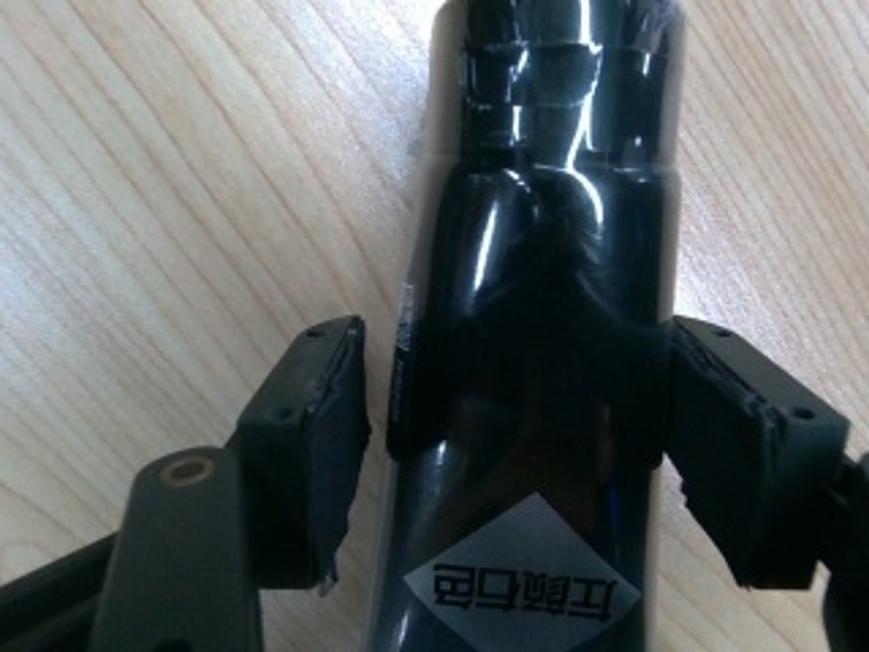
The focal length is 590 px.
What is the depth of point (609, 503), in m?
0.078
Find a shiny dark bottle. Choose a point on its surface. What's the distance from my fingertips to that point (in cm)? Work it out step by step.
Where the fingertips would meet: at (506, 371), depth ≈ 11.2 cm
Shiny dark bottle: at (514, 558), depth ≈ 8.3 cm
Ahead = object depth − fingertip depth = 8.3 − 11.2 = -2.9 cm
Right of the fingertips ≈ -0.1 cm
Down from the fingertips ≈ 2.4 cm
Distance = √(ahead² + right² + down²) = √((-2.9)² + (-0.1)² + 2.4²) = 3.8 cm
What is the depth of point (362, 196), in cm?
11.0
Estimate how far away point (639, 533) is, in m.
0.081
